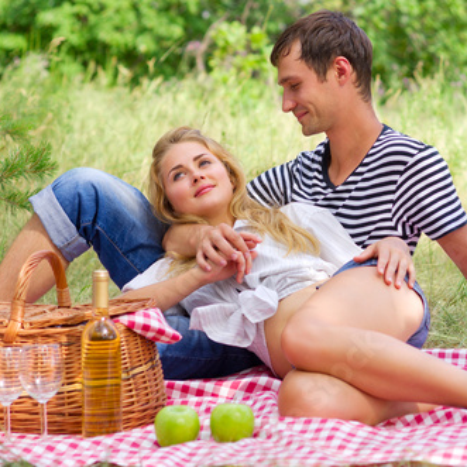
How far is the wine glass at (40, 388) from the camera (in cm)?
205.5
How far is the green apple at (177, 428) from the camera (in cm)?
209.0
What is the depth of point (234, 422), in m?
2.11
